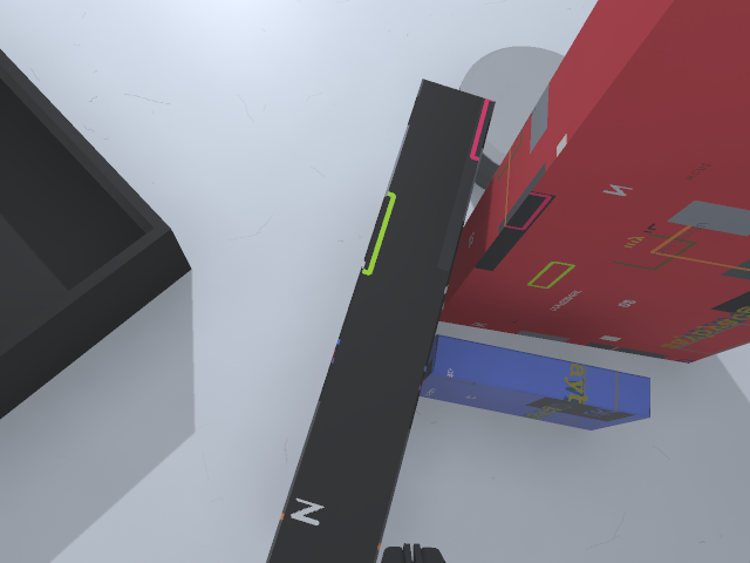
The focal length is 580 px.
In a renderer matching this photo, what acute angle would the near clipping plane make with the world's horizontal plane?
~21°.
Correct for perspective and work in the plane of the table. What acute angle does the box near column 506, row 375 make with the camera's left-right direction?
~10°.
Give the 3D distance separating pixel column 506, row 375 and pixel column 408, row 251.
~7.5 centimeters.
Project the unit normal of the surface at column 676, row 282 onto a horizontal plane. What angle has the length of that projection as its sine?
~90°.
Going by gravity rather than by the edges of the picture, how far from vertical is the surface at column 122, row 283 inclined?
~0°.
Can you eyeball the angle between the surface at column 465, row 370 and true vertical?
~90°.
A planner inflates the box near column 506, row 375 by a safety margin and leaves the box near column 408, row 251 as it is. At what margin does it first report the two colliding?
~0.7 centimeters.
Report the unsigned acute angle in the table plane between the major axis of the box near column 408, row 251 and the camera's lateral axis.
~74°.
